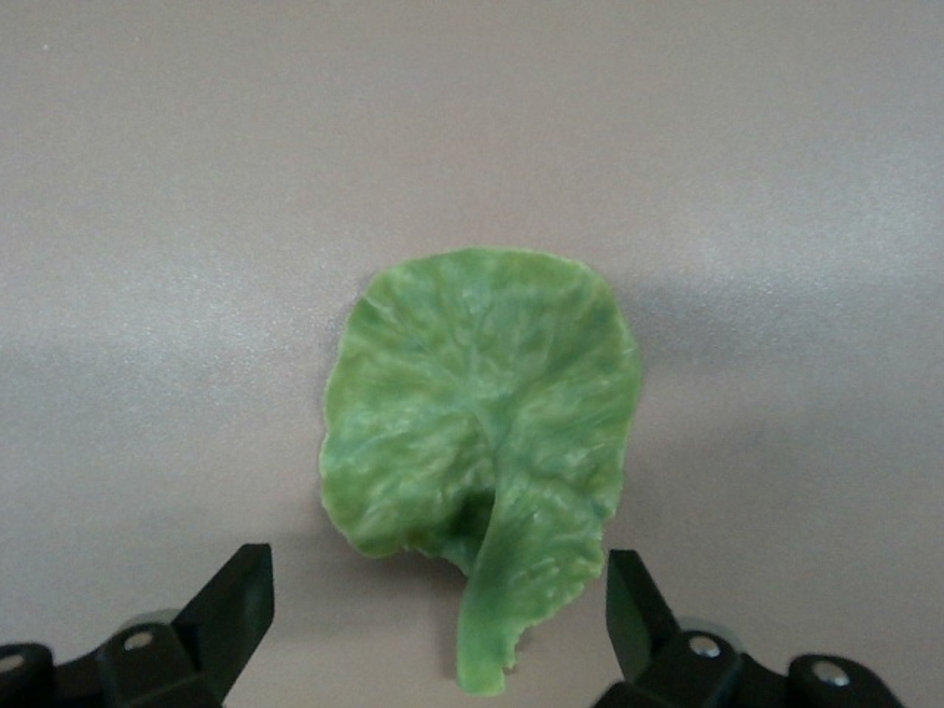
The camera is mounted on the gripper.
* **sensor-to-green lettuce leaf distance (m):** 0.192
